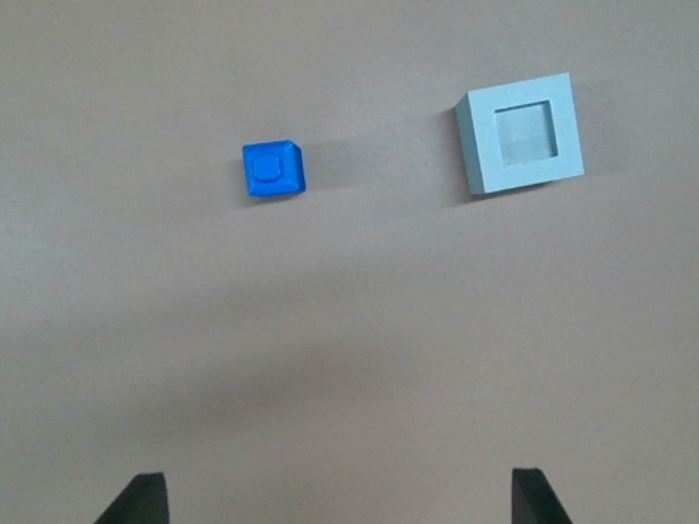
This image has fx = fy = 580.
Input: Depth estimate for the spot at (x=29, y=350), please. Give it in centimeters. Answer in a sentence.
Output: The spot at (x=29, y=350) appears at a camera distance of 62 centimeters.
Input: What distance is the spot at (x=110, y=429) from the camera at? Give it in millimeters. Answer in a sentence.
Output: The spot at (x=110, y=429) sits 625 millimeters from the camera.
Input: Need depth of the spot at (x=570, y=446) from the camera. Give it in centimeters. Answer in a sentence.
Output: The spot at (x=570, y=446) lies at roughly 60 centimeters from the camera.
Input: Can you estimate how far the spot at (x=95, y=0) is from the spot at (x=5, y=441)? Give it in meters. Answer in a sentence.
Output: The spot at (x=95, y=0) lies at a distance from the spot at (x=5, y=441) of about 0.47 meters.
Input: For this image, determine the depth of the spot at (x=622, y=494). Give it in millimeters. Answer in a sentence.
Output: The spot at (x=622, y=494) is at a depth of 607 millimeters.
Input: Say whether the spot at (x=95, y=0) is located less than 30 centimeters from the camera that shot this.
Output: No.
